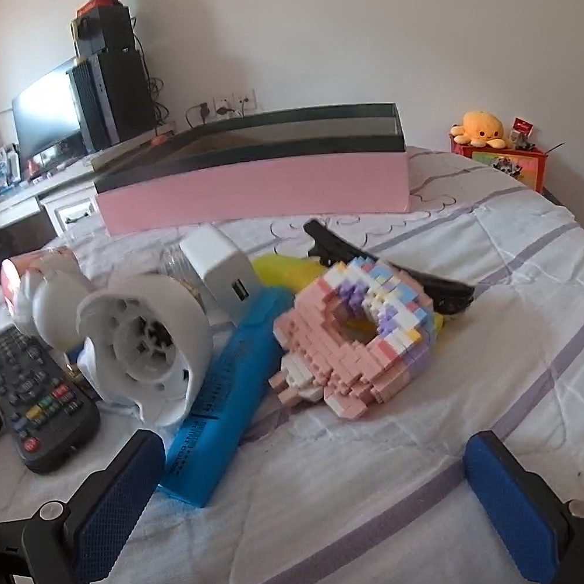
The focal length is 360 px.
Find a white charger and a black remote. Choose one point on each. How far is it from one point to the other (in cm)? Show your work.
White charger: pixel (230, 277), depth ≈ 16.2 cm
Black remote: pixel (52, 418), depth ≈ 12.4 cm
Offset in the image plane ≈ 9.9 cm
Depth offset = 16.2 - 12.4 = 3.8 cm
Total distance = √(offset in the image plane² + depth offset²) = √(9.9² + 3.8²) = 10.6 cm
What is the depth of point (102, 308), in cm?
11.4
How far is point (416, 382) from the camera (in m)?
0.130
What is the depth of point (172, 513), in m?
0.100
